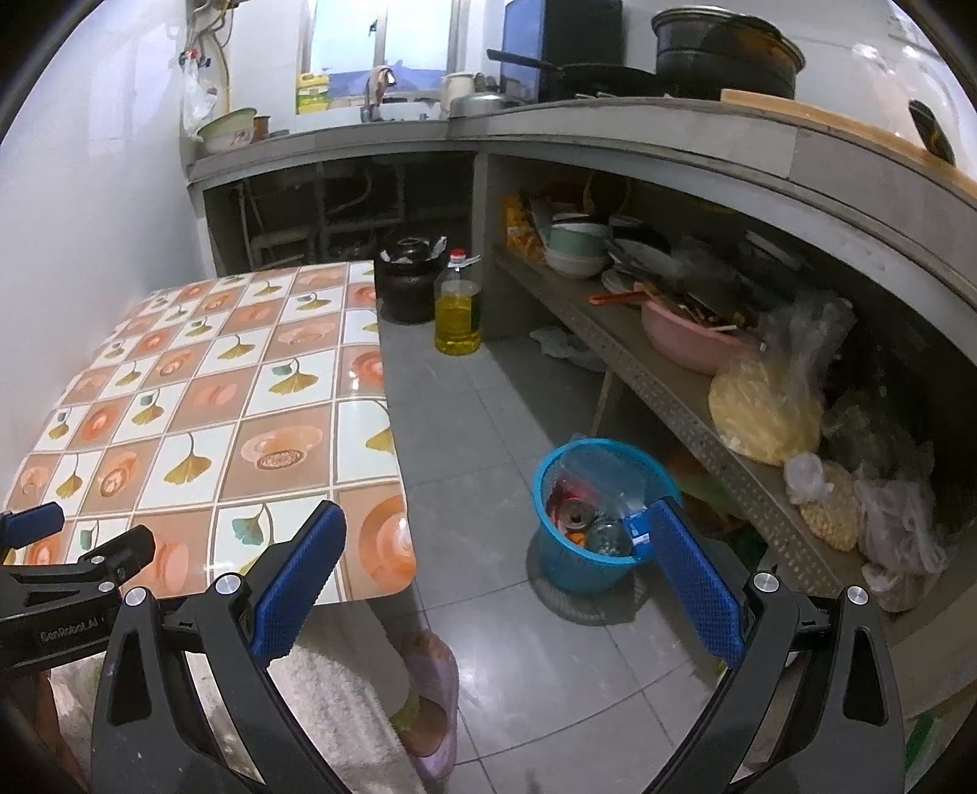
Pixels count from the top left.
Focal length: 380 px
- To reach where the blue basket at (574, 569) sits, must the bottle move closer to the camera or farther from the camera? Return JSON.
- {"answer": "closer"}
- Hey, can you tell me if the bottle is wider than 20cm? Return JSON.
- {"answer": false}
- The bottle is the goal: which vertical direction on screen gets the blue basket at (574, 569) there? Return JSON.
- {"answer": "up"}
